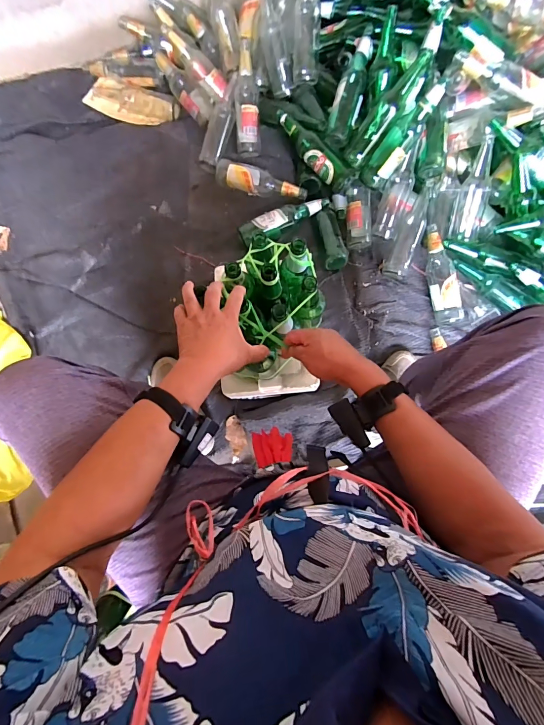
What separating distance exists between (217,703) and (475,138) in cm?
116.1

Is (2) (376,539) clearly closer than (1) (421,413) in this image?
Yes

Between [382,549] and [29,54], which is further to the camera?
[29,54]

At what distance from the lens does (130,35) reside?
1047 mm

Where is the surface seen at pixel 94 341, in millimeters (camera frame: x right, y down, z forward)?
(-477, -56, 941)

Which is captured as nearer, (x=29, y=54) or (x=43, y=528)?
(x=43, y=528)

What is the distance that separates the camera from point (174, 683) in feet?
0.633

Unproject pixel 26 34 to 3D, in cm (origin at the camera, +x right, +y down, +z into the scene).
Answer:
(-70.7, -94.6, 100.7)

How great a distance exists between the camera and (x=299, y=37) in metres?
0.914

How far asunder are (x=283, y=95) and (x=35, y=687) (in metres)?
1.219

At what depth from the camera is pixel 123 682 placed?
0.657 ft

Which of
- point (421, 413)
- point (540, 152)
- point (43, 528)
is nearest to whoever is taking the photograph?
point (43, 528)

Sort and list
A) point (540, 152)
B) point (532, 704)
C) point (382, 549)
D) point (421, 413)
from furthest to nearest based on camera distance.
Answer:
point (540, 152)
point (421, 413)
point (382, 549)
point (532, 704)

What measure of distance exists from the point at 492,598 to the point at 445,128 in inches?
40.56

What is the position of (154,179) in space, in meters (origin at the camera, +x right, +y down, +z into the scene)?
(-0.347, -0.541, 1.032)

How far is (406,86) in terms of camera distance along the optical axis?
814 mm

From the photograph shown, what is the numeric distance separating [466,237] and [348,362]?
736 millimetres

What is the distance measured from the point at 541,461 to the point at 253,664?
38.8 centimetres

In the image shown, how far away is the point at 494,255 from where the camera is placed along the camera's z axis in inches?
35.86

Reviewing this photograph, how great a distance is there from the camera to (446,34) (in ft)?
2.607

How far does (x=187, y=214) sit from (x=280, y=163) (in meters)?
0.319

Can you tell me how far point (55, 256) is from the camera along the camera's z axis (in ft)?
3.191

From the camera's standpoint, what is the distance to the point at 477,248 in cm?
93.1
